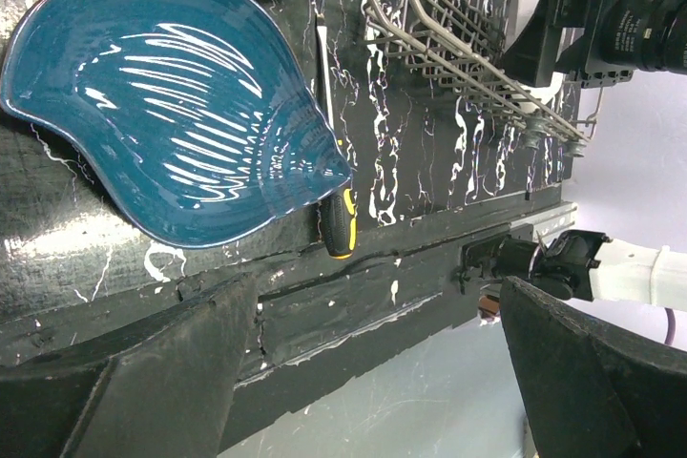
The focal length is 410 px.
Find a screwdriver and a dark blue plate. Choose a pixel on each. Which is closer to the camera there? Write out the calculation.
Screwdriver: pixel (338, 210), depth ≈ 34.9 cm
Dark blue plate: pixel (161, 80), depth ≈ 24.4 cm
Depths: 24.4 < 34.9
Closer to the camera: dark blue plate
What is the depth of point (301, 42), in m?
0.32
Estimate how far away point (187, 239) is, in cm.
25.6
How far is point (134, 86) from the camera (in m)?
0.23
